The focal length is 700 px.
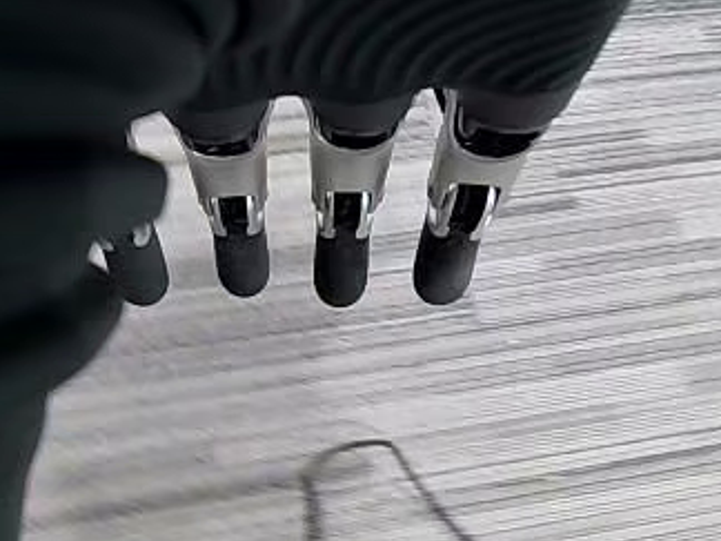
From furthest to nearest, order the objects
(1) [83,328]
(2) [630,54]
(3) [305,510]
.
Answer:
(2) [630,54] > (3) [305,510] > (1) [83,328]

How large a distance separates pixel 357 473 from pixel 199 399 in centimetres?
15.4

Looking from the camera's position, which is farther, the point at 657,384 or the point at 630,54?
the point at 630,54

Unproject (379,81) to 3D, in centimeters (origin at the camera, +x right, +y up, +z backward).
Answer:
(0.2, 2.1, -8.4)

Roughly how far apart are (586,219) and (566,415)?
0.640 ft

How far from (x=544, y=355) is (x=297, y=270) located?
0.786 feet

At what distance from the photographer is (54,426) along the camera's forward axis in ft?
1.892

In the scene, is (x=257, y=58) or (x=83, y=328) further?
(x=257, y=58)

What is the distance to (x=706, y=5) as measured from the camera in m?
0.829

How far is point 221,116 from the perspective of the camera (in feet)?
0.380

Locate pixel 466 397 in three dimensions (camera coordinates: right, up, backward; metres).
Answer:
(0.095, -0.115, -0.633)

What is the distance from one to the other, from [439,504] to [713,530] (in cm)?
23.6

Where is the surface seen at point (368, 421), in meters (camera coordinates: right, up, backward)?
(0.008, -0.134, -0.613)

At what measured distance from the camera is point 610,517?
607 mm

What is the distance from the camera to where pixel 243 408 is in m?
0.603

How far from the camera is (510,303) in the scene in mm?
674

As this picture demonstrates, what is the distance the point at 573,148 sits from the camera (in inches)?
29.37

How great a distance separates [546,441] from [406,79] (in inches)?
23.29

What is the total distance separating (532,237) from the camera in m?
0.704

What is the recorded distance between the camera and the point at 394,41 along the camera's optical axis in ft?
0.251

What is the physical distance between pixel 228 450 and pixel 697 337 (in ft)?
1.455

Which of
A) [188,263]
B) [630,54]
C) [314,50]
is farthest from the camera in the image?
[630,54]
